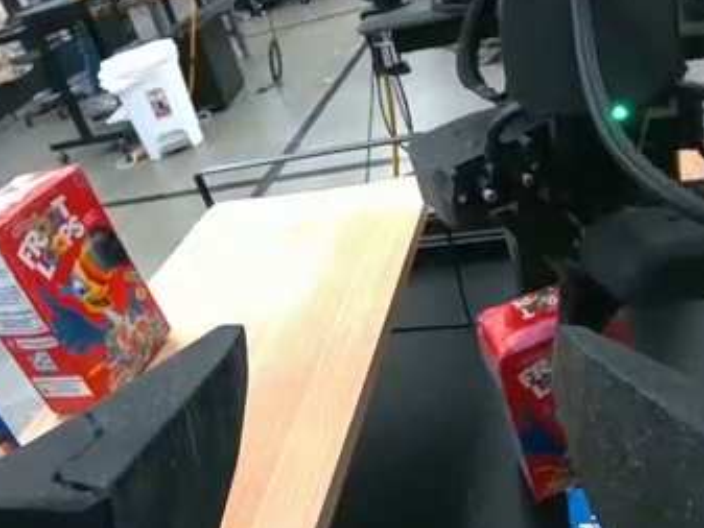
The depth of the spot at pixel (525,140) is 30 cm.
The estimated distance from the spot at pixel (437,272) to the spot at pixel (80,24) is 403 cm.
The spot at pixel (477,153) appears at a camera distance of 30 cm.
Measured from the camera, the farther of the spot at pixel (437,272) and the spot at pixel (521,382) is the spot at pixel (437,272).
